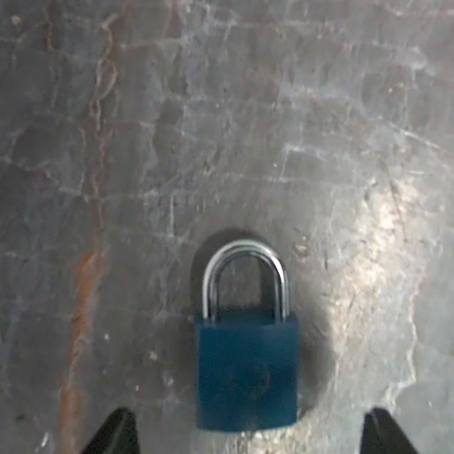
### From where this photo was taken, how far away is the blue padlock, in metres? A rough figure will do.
0.10 m.

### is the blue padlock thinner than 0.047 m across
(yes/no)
Yes.

